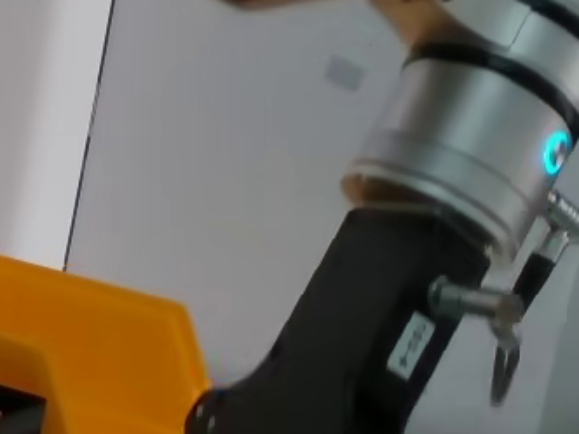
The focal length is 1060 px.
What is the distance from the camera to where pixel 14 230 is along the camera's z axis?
80.2cm

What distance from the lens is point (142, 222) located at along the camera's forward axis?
88.4cm

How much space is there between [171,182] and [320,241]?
133mm

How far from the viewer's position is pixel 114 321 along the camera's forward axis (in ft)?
1.72

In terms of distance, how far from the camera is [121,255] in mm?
889

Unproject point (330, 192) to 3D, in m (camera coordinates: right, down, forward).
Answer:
(0.033, -0.020, 0.854)

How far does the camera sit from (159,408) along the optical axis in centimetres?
51.8

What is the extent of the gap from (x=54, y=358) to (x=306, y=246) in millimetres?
356

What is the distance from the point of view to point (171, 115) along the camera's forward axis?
87.4 cm

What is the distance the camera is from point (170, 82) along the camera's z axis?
873mm

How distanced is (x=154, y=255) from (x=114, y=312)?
36.1 cm

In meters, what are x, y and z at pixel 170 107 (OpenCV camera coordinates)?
(-0.098, -0.090, 0.874)

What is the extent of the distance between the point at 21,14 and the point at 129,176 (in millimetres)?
185

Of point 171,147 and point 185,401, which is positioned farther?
point 171,147

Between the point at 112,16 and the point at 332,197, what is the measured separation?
23.5 centimetres

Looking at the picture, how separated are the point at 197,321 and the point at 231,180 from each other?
0.12 m

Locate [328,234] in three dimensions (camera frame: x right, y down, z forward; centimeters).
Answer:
(3.2, 1.4, 85.6)

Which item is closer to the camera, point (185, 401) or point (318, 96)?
point (185, 401)

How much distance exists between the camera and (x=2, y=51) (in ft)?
2.38

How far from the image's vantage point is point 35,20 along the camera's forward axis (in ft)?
2.50
